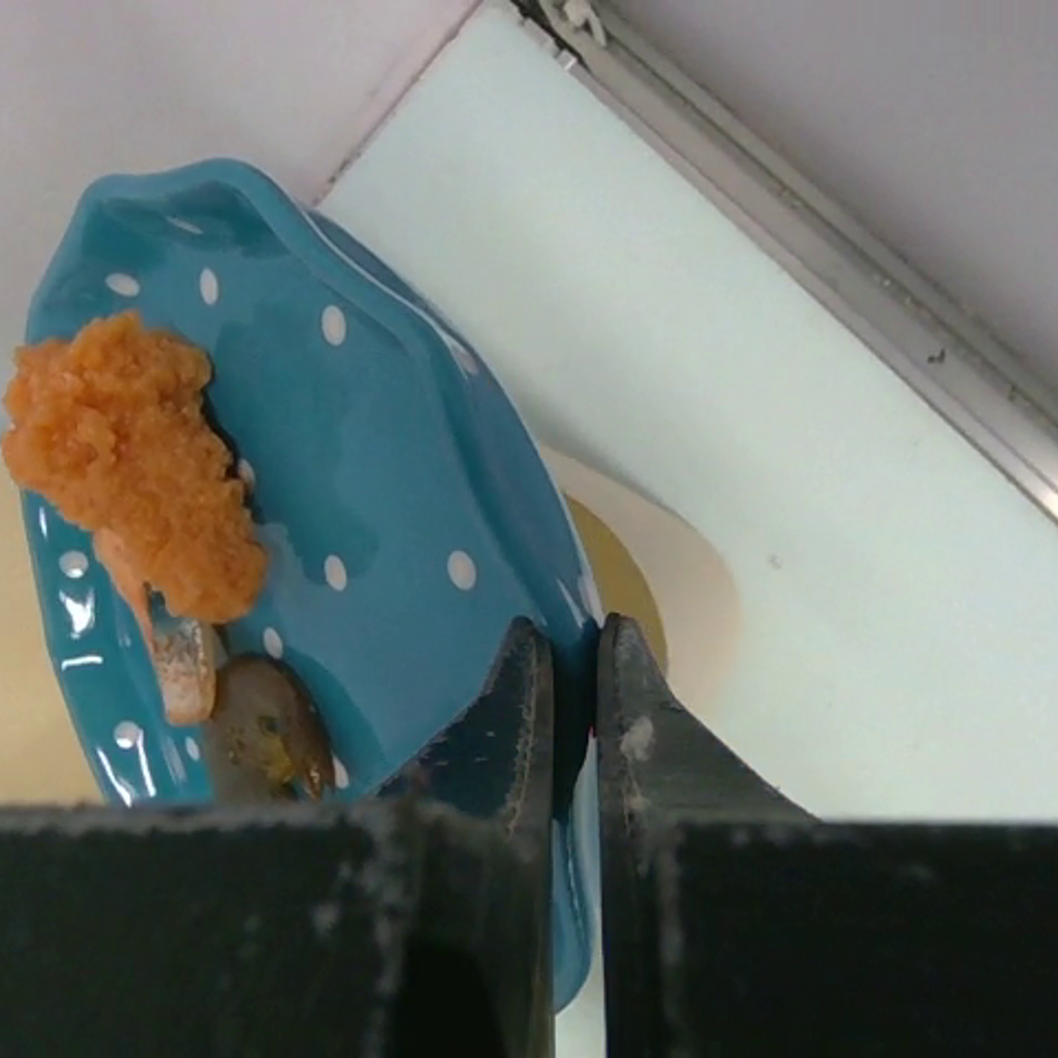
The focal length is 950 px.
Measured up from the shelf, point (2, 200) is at 16 cm.
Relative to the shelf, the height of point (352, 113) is 2 cm.
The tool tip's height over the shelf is 34 cm.
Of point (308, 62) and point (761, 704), point (308, 62) is higher.
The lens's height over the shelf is 48 cm.
